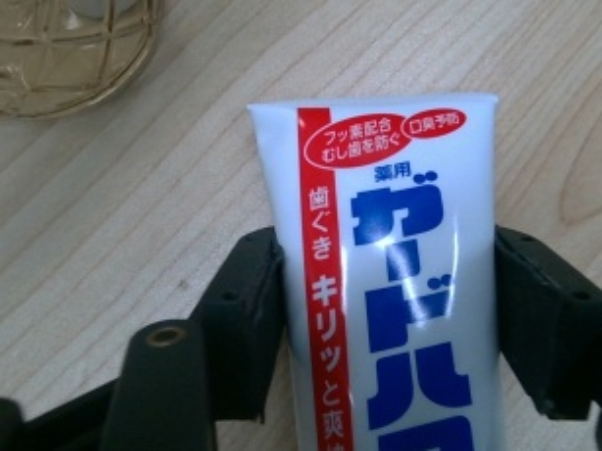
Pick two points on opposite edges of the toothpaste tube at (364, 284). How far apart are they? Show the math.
True size ~ 3.9 cm
Endpoints: (288, 287), (494, 281)
Size in the image = sqrt((494 - 288)**2 + (287 - 281)**2) = 206 px
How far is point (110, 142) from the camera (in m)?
0.111
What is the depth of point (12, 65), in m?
0.091
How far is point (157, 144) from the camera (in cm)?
11.2
